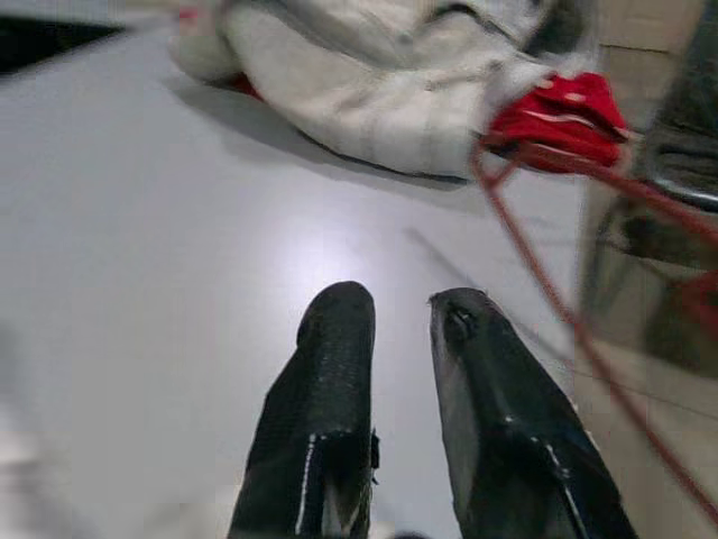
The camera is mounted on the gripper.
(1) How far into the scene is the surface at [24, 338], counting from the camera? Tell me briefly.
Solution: Depth: 270 mm.
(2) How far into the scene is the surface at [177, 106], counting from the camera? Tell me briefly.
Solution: Depth: 496 mm.
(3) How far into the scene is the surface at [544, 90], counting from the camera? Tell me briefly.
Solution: Depth: 434 mm.
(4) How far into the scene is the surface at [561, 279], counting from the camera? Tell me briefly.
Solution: Depth: 301 mm.
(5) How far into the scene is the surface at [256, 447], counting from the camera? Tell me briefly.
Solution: Depth: 59 mm.
